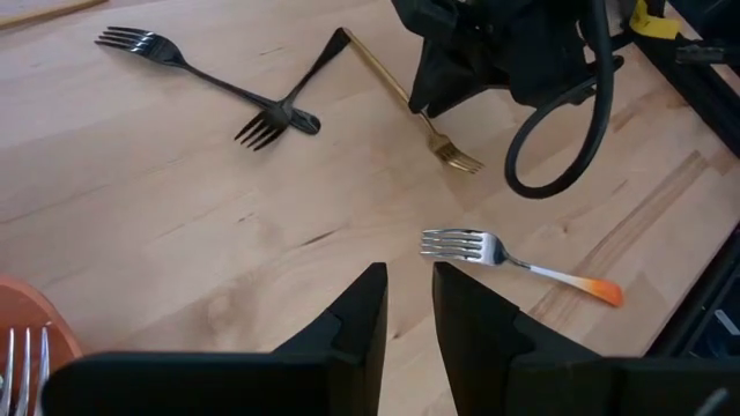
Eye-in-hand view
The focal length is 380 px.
### What lateral correction lines the TCP up with the orange tray at pixel (34, 324)?
18.4 centimetres left

### What lateral correction lines the TCP up with the orange handle at pixel (600, 290)?
18.8 centimetres right

### Estimate how far from the lens the orange tray at pixel (34, 324) is.
approximately 19.0 centimetres

### How far must you still advance to be level with the orange handle at pixel (600, 290)?
approximately 18.6 centimetres

